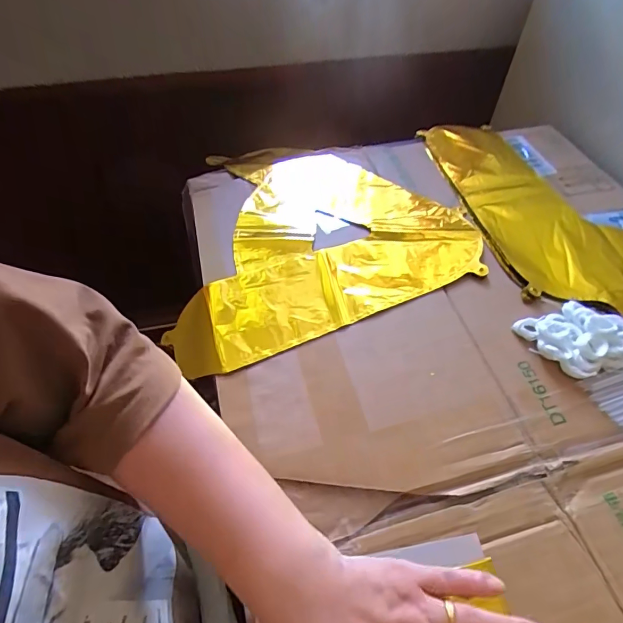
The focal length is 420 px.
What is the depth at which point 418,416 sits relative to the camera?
0.367 m

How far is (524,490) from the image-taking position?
33.0cm

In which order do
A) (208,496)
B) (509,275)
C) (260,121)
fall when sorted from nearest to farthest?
(208,496)
(509,275)
(260,121)

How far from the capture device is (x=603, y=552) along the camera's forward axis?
1.003 ft

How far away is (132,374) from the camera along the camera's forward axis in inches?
10.30

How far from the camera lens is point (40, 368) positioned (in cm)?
22.6

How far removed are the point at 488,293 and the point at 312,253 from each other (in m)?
0.200

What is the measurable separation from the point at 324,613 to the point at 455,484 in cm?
15.4

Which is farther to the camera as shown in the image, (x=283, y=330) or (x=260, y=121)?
(x=260, y=121)

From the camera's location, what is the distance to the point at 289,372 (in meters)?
0.395

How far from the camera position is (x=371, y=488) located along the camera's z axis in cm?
33.1

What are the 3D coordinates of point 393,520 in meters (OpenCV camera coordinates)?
(0.063, 0.160, 0.320)

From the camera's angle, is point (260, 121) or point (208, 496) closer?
point (208, 496)

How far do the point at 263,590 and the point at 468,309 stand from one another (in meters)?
0.326

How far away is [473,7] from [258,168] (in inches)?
23.16

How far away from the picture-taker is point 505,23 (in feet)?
3.027

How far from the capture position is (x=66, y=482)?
244 millimetres

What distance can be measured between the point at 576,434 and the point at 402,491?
0.163 metres

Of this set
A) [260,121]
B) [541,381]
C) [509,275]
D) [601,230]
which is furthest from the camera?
[260,121]

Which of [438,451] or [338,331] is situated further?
[338,331]

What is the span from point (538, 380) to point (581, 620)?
0.605ft

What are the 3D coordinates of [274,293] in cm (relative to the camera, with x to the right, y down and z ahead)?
(-4.0, -1.9, 44.6)

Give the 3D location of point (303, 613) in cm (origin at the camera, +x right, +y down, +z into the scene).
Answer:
(-0.4, 16.3, 22.5)
